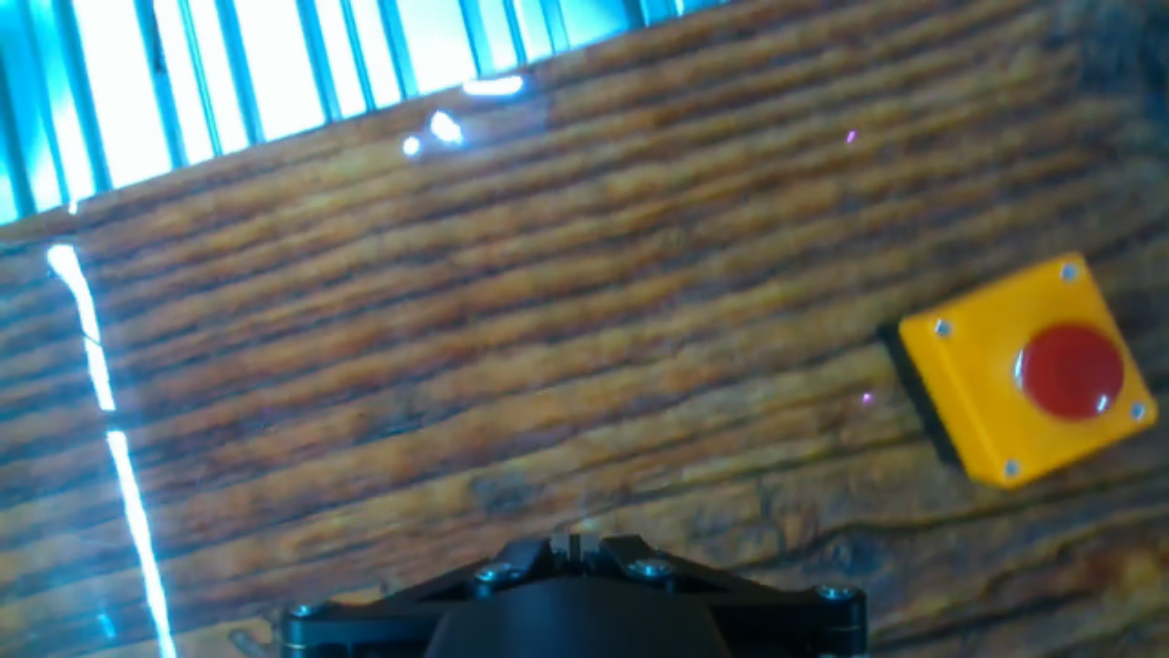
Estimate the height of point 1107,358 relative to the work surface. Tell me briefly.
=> It's 8.4 centimeters up.
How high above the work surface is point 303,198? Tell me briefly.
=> Its height is 0.0 centimeters.
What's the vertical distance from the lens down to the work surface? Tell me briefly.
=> It's 40.7 centimeters up.
